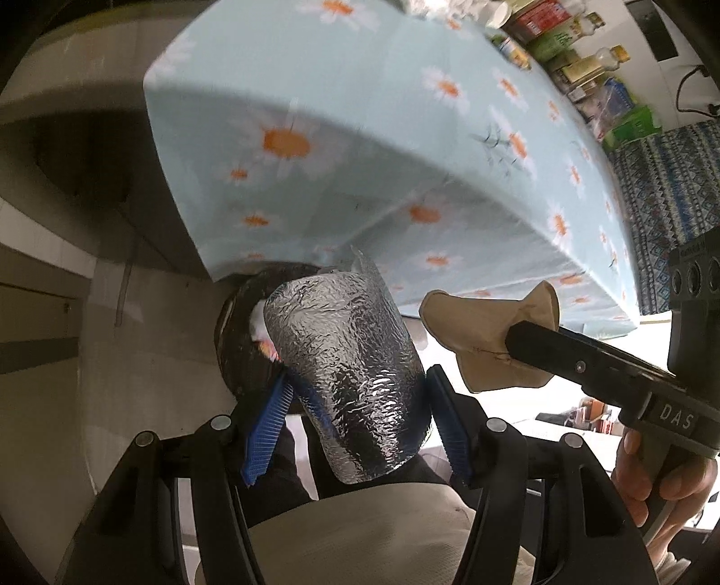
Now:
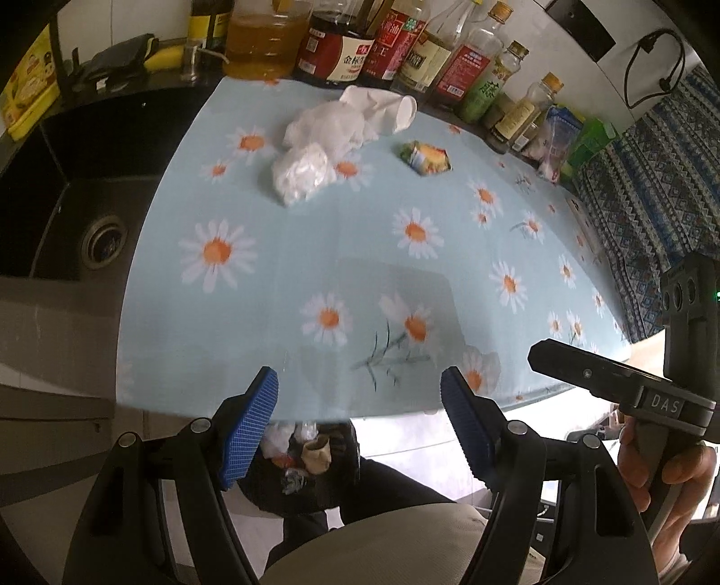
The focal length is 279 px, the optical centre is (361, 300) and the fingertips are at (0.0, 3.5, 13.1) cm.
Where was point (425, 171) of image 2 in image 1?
[513, 59]
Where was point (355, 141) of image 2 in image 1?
[461, 9]
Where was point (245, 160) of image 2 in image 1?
out of view
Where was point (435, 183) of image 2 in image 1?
[519, 74]
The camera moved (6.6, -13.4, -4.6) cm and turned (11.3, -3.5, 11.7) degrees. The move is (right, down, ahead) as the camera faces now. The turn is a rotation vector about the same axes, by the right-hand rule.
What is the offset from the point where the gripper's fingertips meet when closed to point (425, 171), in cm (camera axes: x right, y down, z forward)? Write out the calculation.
Match in image 1: (513, 59)
Lens distortion: too large to triangulate
Depth by eye ~ 30.0 cm
Right of the camera ~ 7.7 cm
Down from the camera ~ -15.4 cm
From the fingertips = (right, down, depth) - fingertips = (7.7, -15.4, 30.0) - (0.0, 3.5, 13.1) = (7.7, -18.9, 16.9) cm
Would closing now pinch that exact spot? no
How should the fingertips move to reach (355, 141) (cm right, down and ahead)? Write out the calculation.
Match in image 1: (461, 9)
Lens distortion: too large to triangulate
Depth by eye ~ 26.2 cm
Right of the camera ~ -0.6 cm
Down from the camera ~ -17.0 cm
From the fingertips = (right, down, depth) - fingertips = (-0.6, -17.0, 26.2) - (0.0, 3.5, 13.1) = (-0.6, -20.5, 13.1) cm
Would closing now pinch that exact spot? no
